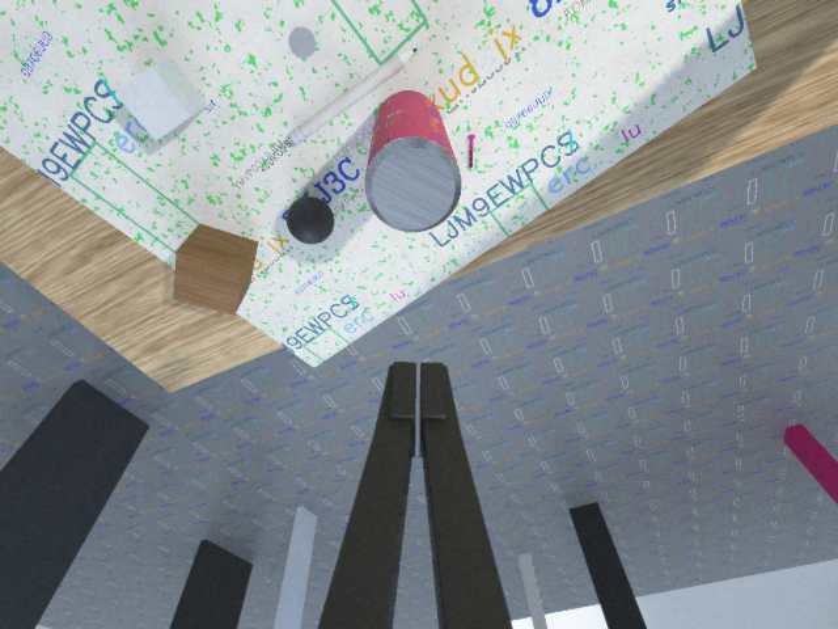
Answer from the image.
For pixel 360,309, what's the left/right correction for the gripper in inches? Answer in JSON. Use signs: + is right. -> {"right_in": -2.5}
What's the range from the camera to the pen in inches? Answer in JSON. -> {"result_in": 11.9}
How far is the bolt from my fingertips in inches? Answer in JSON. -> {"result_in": 11.1}
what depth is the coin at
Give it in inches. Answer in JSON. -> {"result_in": 11.3}
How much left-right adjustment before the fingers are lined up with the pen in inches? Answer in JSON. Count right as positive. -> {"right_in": -2.0}
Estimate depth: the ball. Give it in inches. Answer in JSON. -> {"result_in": 13.1}
